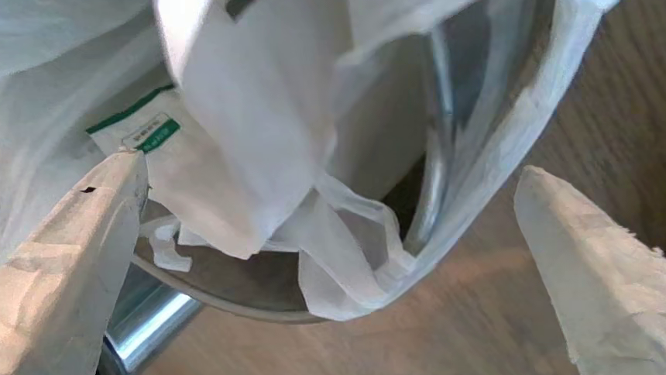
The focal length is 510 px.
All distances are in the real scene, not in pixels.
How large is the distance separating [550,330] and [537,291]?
0.177 feet

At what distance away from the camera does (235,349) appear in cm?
98.2

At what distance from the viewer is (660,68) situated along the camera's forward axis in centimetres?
38.9

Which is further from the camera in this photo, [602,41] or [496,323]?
[496,323]

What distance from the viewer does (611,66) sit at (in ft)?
1.32

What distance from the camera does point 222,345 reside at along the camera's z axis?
1.00 m

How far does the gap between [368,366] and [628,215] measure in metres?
0.45

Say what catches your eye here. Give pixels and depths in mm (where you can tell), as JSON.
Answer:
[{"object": "trash bag", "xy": [253, 110]}, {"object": "steel bin", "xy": [152, 319], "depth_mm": 348}]

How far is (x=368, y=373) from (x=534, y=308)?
329 millimetres

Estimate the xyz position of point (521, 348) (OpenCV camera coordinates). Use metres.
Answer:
(0.211, 0.183, 0.585)

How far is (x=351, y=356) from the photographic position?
30.51 inches

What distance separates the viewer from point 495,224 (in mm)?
503

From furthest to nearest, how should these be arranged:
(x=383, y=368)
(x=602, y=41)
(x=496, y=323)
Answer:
(x=383, y=368) > (x=496, y=323) > (x=602, y=41)

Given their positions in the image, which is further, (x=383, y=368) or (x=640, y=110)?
(x=383, y=368)

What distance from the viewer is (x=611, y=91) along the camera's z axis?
1.356 feet

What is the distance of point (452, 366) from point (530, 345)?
12.6 centimetres

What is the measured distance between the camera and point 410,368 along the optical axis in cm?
71.7

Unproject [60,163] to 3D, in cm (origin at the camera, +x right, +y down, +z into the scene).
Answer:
(-11.8, -1.1, 20.7)
